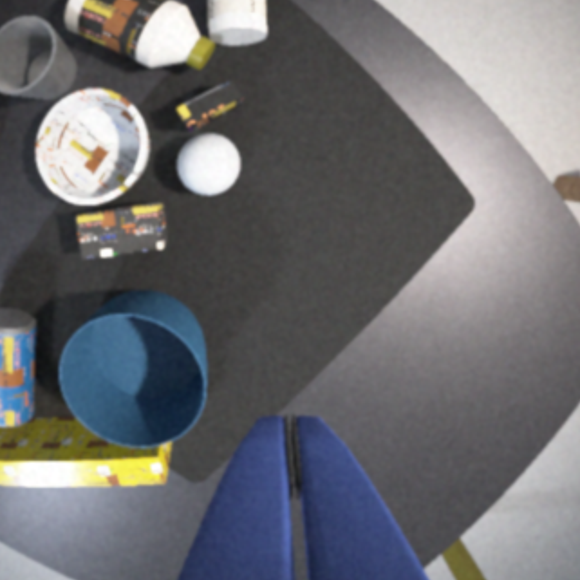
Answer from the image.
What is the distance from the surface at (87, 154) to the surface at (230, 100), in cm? 16
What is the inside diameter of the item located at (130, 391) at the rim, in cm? 13
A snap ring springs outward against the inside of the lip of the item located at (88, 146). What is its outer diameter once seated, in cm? 10
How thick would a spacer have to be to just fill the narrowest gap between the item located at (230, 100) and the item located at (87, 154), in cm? 3
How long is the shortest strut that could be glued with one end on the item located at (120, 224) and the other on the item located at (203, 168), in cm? 3
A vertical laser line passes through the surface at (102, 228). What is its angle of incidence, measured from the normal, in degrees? 0
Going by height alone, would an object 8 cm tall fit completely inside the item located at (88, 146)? no
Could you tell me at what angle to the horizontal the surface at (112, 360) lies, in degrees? 0
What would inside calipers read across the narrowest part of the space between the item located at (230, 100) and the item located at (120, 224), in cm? 7
